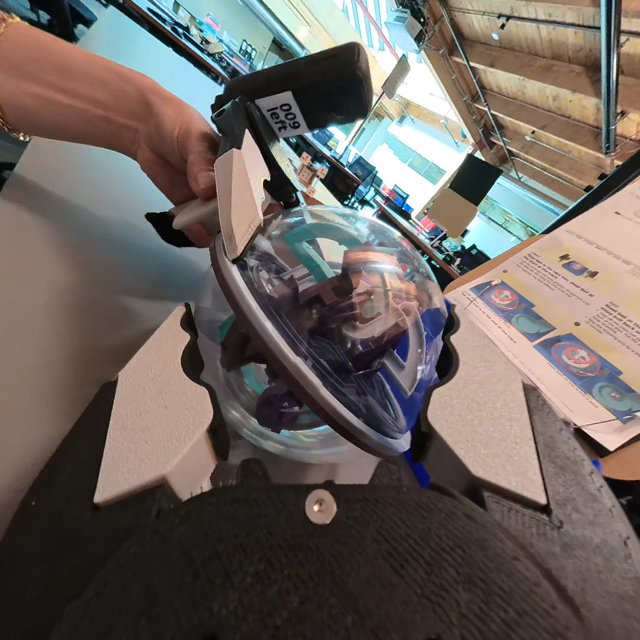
How far from the camera would you say the spot at column 299, row 5 is?
(A) 9.458 metres
(B) 6.747 metres
(C) 4.813 metres
C

How far from the camera would you say the spot at column 252, row 337 is?
(A) 0.224 metres
(B) 0.108 metres
B

How far from the camera would you say the spot at column 133, row 449 is?
(A) 0.063 metres
(B) 0.137 metres
(C) 0.298 metres
(D) 0.029 metres
A

How far from the camera would you say the spot at column 129, row 131 is?
(A) 0.200 metres
(B) 0.125 metres
A

How far from the camera would you say the spot at column 276, row 39 is?
(A) 2.743 metres
(B) 4.965 metres
B

How far from the camera would you say the spot at column 314, row 35 is?
(A) 2.541 metres
(B) 4.973 metres
B

How far away does the spot at column 251, row 267 sit from the point where this was shot?
(A) 0.239 metres
(B) 0.121 metres
B

